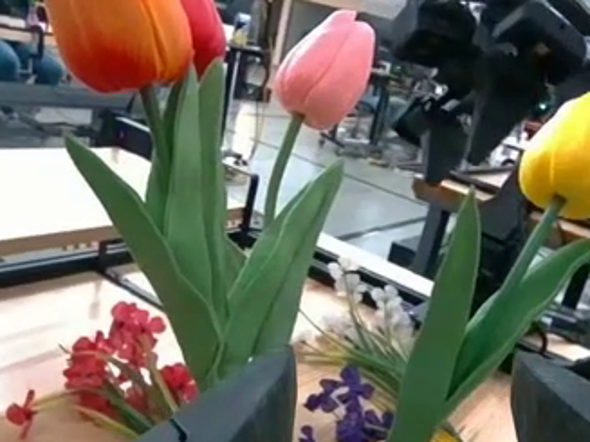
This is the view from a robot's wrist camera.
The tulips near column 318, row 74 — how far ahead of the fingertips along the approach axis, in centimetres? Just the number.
12.8

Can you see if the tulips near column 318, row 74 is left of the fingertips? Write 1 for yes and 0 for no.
1

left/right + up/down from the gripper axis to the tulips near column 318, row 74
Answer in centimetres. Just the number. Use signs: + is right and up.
-2.5, 5.3

